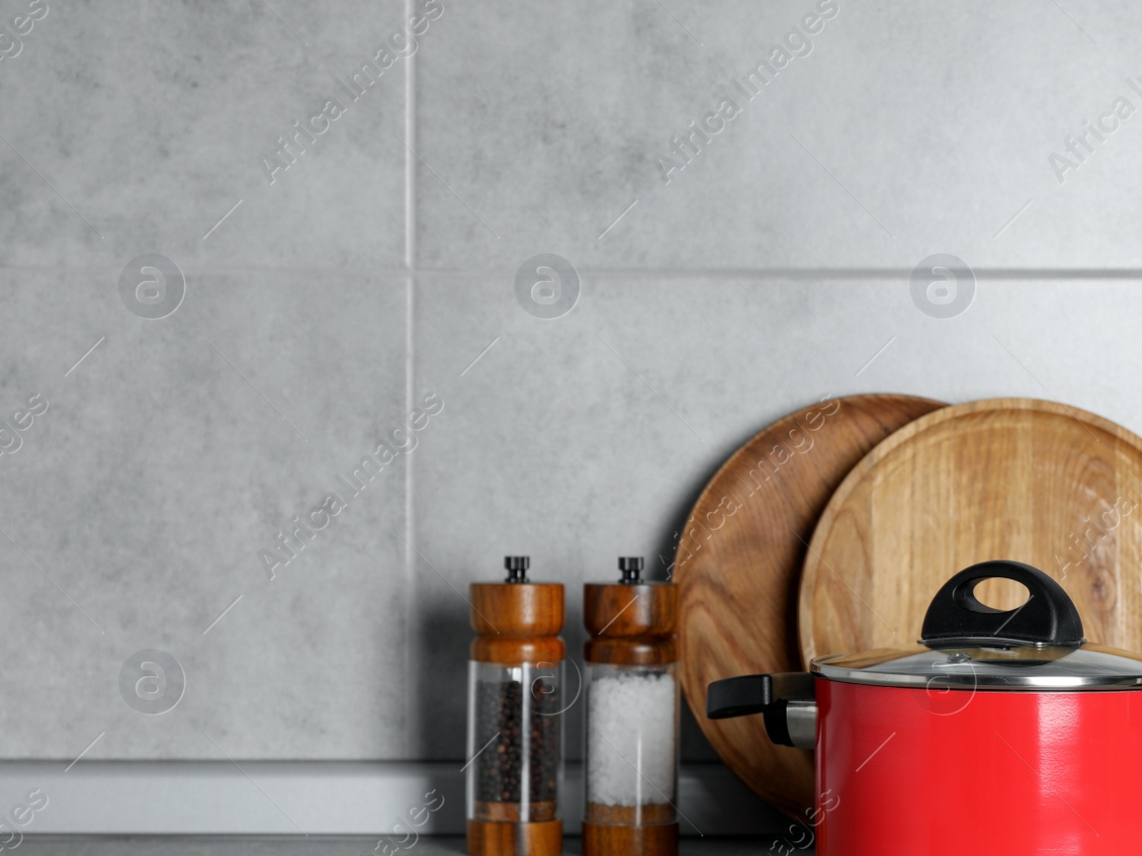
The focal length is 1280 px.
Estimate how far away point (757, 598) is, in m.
1.033
